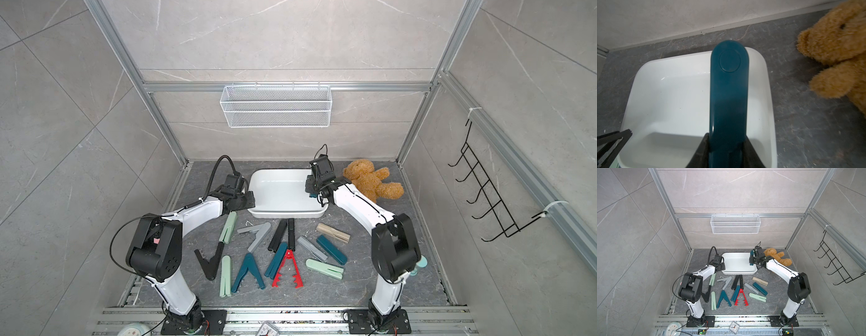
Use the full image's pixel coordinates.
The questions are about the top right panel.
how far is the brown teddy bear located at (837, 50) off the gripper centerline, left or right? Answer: 20.7 centimeters right.
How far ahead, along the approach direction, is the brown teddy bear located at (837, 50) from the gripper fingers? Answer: Approximately 12.3 centimeters.
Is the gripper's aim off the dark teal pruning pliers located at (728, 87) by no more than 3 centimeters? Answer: Nope.
